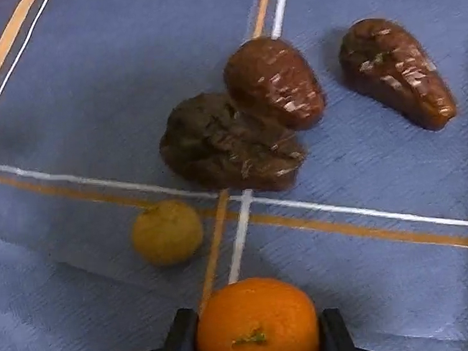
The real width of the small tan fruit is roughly 2.9 centimetres.
